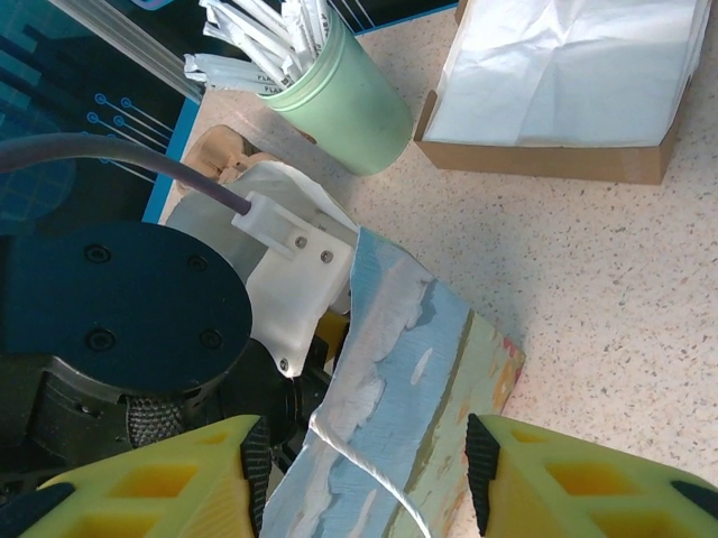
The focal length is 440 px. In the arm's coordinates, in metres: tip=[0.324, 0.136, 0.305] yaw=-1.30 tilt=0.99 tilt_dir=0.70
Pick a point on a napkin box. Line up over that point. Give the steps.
Napkin box: pixel (617, 165)
Spot straight below the gripper: (580, 450)
Offset right in the picture ≈ 0.069 m
Offset up in the picture ≈ 0.203 m
Picture right, in the arm's axes = (cos(yaw), sin(yaw)) = (cos(-1.30), sin(-1.30)) = (0.267, -0.964)
Picture up, in the arm's axes = (-sin(yaw), cos(yaw)) = (0.964, 0.267)
Move = offset right * picture right + offset up * picture up = 0.069 * (0.267, -0.964) + 0.203 * (0.964, 0.267) = (0.214, -0.012) m
Target = tip + move = (0.324, 0.136) + (0.214, -0.012) = (0.538, 0.124) m
Length of the move = sqrt(0.214^2 + (-0.012)^2) = 0.214 m
Lined up to begin with (within 0.02 m)? 0.214 >= 0.02, so no
